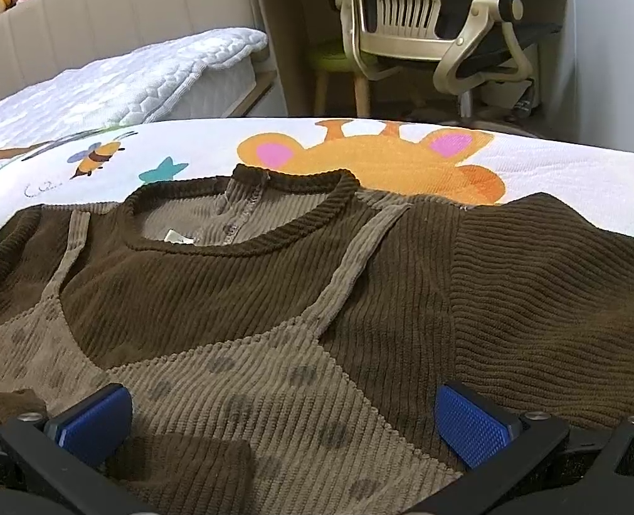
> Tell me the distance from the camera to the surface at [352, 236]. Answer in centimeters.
21.5 cm
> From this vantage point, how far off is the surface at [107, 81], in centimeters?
89.0 cm
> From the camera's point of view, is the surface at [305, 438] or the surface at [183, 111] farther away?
the surface at [183, 111]
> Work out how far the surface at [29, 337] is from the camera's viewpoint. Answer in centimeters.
19.9 cm
